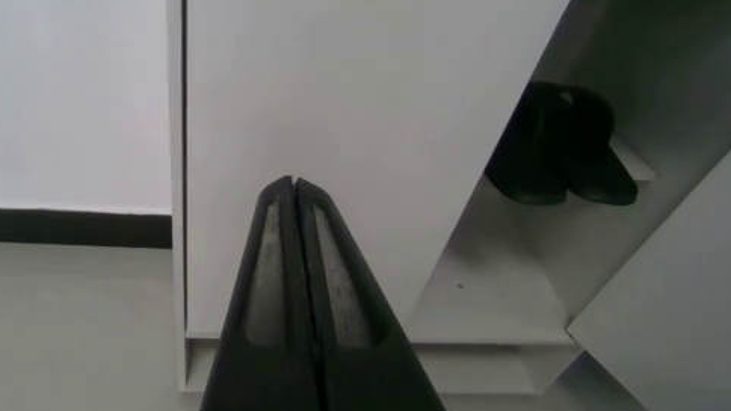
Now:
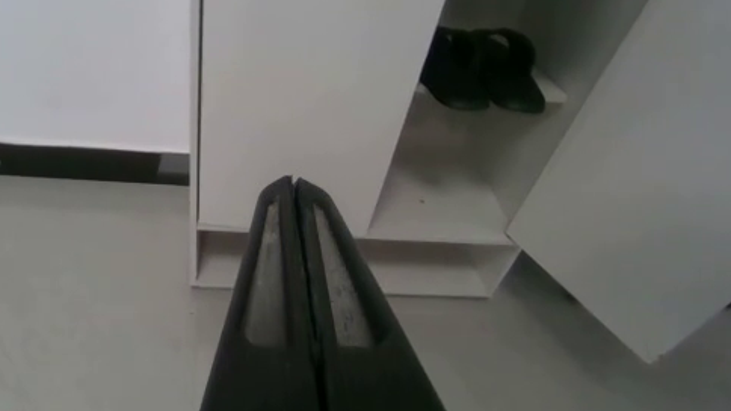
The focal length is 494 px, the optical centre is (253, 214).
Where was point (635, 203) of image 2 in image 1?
out of view
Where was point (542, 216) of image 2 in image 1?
[620, 322]
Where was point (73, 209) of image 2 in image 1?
[39, 285]
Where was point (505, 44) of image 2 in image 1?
[575, 105]
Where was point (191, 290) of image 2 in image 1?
[179, 397]
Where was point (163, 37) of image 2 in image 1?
[142, 87]
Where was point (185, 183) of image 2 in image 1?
[173, 248]
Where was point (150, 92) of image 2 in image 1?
[128, 150]
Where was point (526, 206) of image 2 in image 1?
[596, 305]
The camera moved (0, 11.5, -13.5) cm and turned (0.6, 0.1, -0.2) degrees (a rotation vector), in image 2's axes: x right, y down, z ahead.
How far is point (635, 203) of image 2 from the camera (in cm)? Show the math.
In image 1: out of view, so can't triangulate
Depth by eye ≈ 52.2 cm
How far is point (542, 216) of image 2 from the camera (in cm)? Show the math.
In image 1: (620, 322)
Lens distortion: small
Corrected for the turn = (620, 322) rotated by (-0.6, -0.1, 0.2) degrees = (619, 329)
Disparity in y = 329 - 216 = 113 px
Pixels from centre = 329 - 214 = 115 px
Depth = (focal length * move down - pixels from centre * move ahead) / disparity = (494 * 11.5 - 115 * (-13.5)) / 113 = (5681 - (-1552.5)) / 113 = 7233.5 / 113 = 64.0 cm
